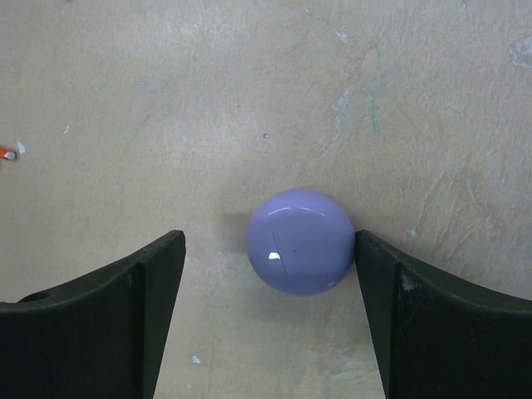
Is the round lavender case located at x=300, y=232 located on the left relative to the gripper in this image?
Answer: Nope
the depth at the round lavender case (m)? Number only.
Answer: 0.143
